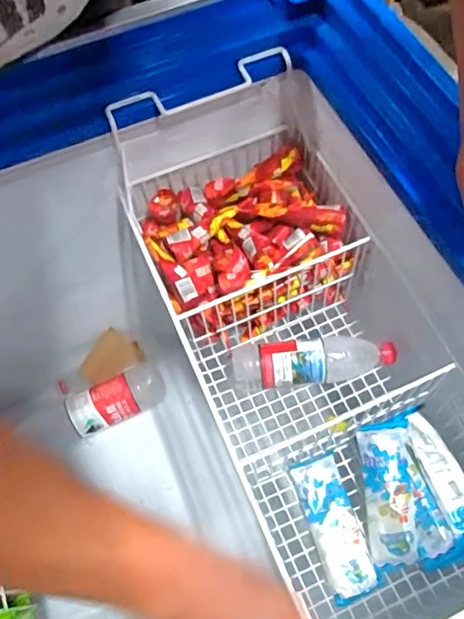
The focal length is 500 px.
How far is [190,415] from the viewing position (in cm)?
102.7

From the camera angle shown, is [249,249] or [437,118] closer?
[437,118]

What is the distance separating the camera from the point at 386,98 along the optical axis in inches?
23.21

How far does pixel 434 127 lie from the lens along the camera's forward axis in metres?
0.538

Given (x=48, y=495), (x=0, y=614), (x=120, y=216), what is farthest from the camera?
(x=120, y=216)

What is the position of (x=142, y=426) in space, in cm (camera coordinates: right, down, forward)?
(-18.3, 24.2, 102.4)

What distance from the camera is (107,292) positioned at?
90.0cm

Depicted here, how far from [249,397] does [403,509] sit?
25.6cm

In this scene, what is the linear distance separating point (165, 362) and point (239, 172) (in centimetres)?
44.8

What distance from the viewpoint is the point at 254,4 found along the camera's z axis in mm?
652

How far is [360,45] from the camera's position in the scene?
0.613m

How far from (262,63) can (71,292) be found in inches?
18.10

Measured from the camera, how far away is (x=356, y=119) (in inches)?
24.31

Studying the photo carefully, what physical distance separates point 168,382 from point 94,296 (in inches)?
10.32

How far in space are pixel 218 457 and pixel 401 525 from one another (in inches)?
17.82

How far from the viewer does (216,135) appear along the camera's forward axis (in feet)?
2.362

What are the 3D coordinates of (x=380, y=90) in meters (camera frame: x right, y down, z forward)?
(0.171, -0.247, 0.595)

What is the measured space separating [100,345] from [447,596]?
73.4 centimetres

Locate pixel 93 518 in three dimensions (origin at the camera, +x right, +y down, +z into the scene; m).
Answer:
(-0.089, 0.134, 0.314)

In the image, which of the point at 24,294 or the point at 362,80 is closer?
the point at 362,80

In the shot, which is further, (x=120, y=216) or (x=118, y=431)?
(x=118, y=431)

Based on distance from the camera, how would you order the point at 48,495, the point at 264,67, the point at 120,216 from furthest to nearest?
the point at 120,216, the point at 264,67, the point at 48,495

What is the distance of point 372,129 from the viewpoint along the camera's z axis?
601 mm
